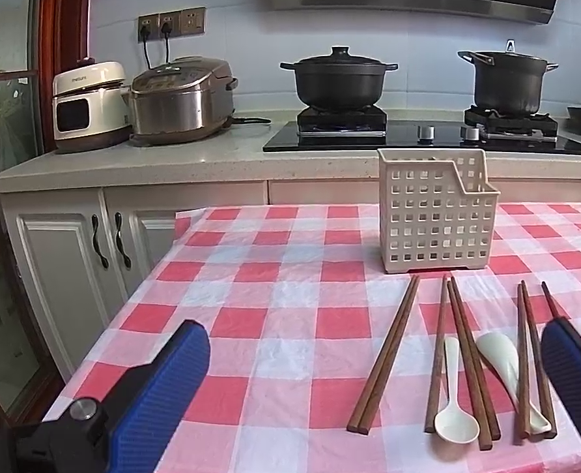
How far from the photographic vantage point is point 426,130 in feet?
2.62

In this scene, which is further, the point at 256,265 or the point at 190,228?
the point at 190,228

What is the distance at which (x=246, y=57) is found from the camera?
4.057ft

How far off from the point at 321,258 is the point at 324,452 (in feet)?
1.07

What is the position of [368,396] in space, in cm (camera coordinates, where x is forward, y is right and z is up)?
(30.9, 6.0, -13.2)

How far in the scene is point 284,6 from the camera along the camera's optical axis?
1.08m

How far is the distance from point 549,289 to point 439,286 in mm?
142

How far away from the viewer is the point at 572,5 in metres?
1.00

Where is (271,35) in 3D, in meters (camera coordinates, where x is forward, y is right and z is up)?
(1.198, -0.084, 0.645)

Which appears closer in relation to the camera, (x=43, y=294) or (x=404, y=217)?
(x=404, y=217)

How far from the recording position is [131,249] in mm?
882

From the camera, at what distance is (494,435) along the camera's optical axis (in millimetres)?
247

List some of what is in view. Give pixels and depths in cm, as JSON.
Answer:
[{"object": "white spoon", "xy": [453, 408], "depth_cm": 28.3}]

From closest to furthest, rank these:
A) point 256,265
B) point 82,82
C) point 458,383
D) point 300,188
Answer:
point 458,383 < point 256,265 < point 300,188 < point 82,82

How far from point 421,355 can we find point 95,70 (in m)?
1.08

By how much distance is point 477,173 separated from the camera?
51.1 centimetres

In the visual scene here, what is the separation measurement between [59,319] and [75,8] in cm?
105.8

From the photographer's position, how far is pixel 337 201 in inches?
30.41
